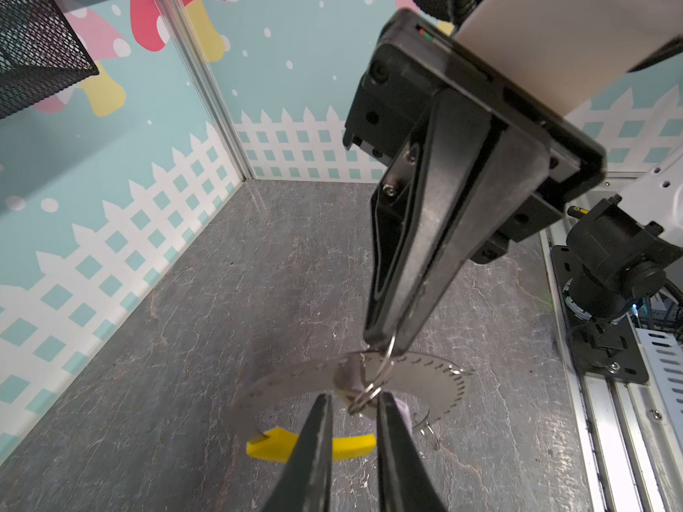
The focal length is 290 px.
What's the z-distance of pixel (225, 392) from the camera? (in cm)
41.8 cm
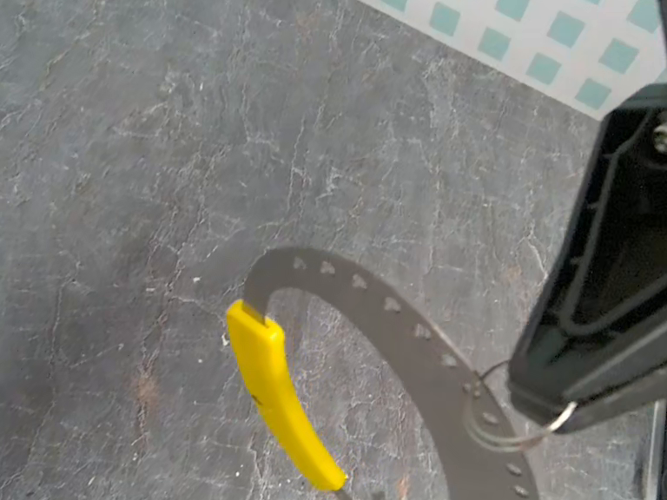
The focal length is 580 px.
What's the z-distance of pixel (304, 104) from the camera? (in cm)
51.7 cm
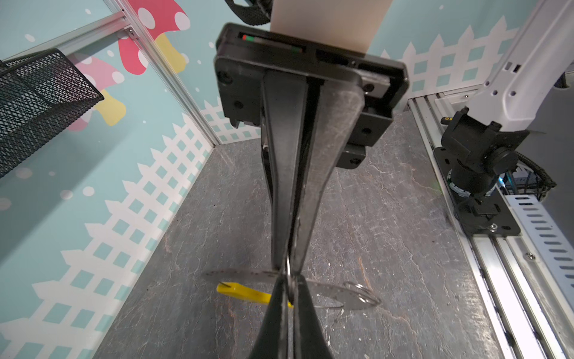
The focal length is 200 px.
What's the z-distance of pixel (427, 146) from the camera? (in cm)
48.0 cm
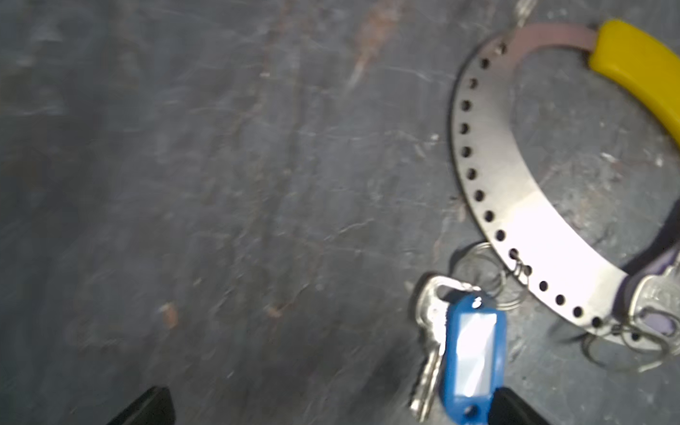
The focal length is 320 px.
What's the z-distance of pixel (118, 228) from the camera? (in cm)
11.9 cm
